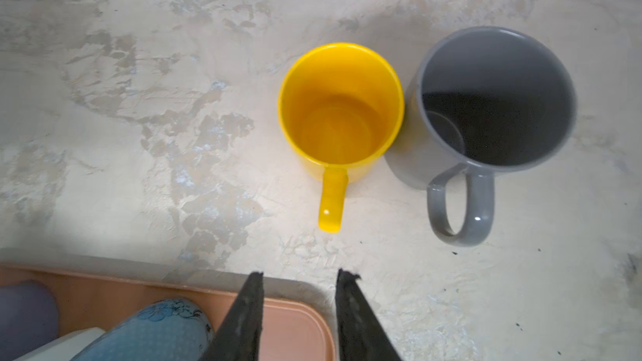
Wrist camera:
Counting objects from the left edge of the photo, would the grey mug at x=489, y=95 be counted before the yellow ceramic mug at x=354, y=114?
No.
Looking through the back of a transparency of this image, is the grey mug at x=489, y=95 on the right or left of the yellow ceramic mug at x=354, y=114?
Left.
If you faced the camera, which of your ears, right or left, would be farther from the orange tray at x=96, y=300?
Left.
